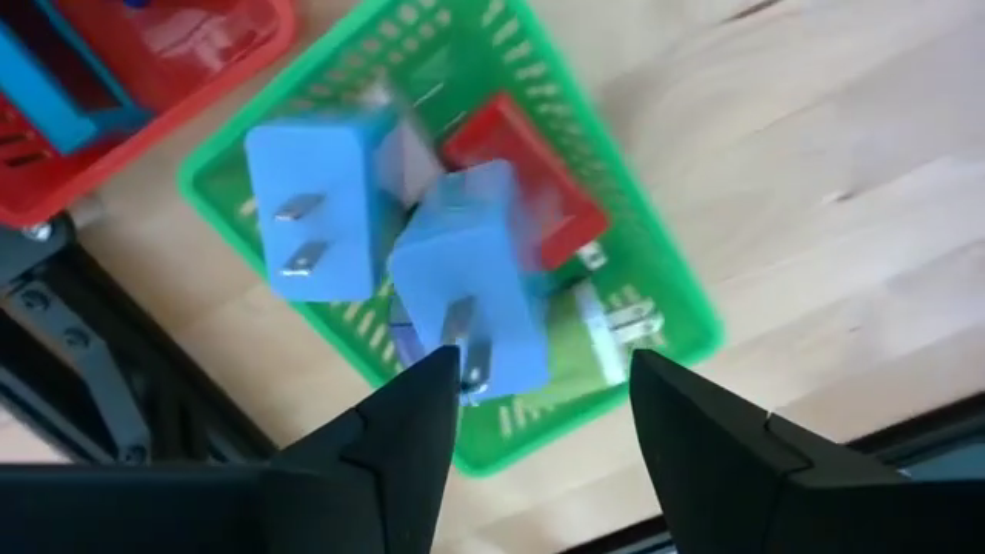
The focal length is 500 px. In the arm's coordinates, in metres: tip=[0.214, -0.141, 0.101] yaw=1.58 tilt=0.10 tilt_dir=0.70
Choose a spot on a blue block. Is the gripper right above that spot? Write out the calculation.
Blue block: at (468, 277)
Where the gripper would land: (530, 319)
Error right in the picture ≈ -0.015 m
Error up in the picture ≈ 0.011 m
Picture right, in the arm's axes = (cos(yaw), sin(yaw)) = (cos(1.58), sin(1.58)) = (-0.009, 1.000)
Picture up, in the arm's axes = (-sin(yaw), cos(yaw)) = (-1.000, -0.009)
Move = error right × picture right + error up × picture up = -0.015 × (-0.009, 1.000) + 0.011 × (-1.000, -0.009) = (-0.011, -0.015) m
Target = tip + move = (0.214, -0.141) + (-0.011, -0.015) = (0.203, -0.156) m
Length of the move = √((-0.011)² + (-0.015)²) = 0.019 m
Lined up (within 0.02 m)? 0.019 < 0.02, so yes
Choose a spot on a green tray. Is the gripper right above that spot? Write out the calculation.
Green tray: at (662, 263)
Where the gripper would land: (530, 319)
Error right in the picture ≈ 0.050 m
Error up in the picture ≈ -0.001 m
Picture right, in the arm's axes = (cos(yaw), sin(yaw)) = (cos(1.58), sin(1.58)) = (-0.009, 1.000)
Picture up, in the arm's axes = (-sin(yaw), cos(yaw)) = (-1.000, -0.009)
Move = error right × picture right + error up × picture up = 0.050 × (-0.009, 1.000) + (-0.001) × (-1.000, -0.009) = (0.001, 0.050) m
Target = tip + move = (0.214, -0.141) + (0.001, 0.050) = (0.215, -0.091) m
Length of the move = √(0.001² + 0.050²) = 0.050 m
Lined up (within 0.02 m)? 0.050 ≥ 0.02, so no
